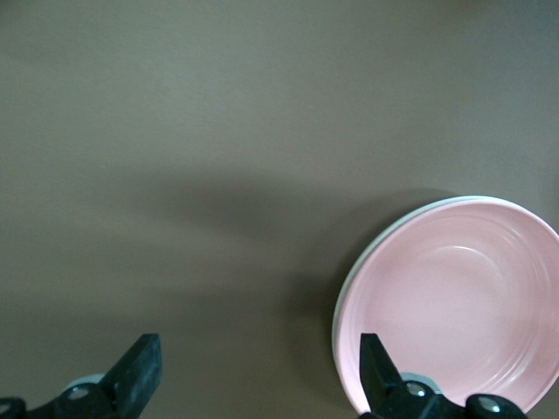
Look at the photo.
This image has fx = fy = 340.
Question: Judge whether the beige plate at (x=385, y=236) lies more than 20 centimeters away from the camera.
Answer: yes

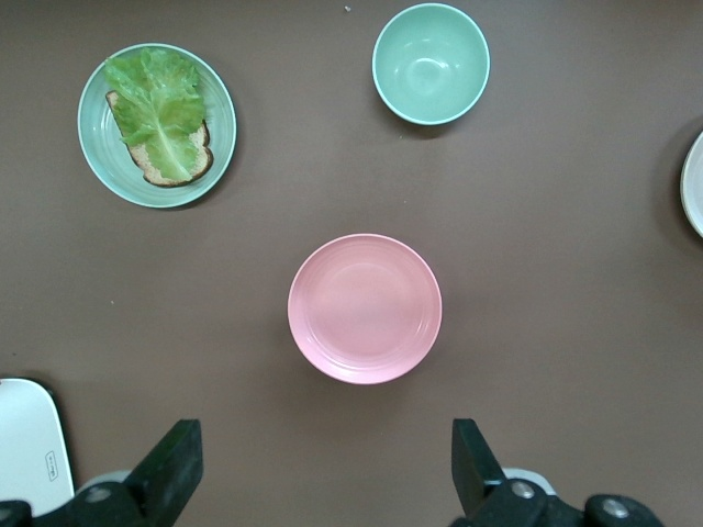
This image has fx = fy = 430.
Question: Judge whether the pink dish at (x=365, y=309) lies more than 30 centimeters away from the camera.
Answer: yes

